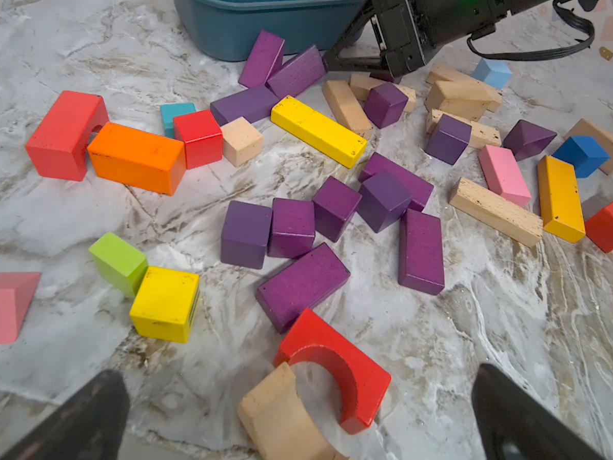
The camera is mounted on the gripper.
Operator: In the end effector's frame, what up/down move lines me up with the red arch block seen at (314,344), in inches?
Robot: down by 2.5
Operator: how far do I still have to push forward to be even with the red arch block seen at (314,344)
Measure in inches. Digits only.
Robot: 2.6
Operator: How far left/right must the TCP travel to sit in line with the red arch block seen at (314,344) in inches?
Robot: right by 0.3
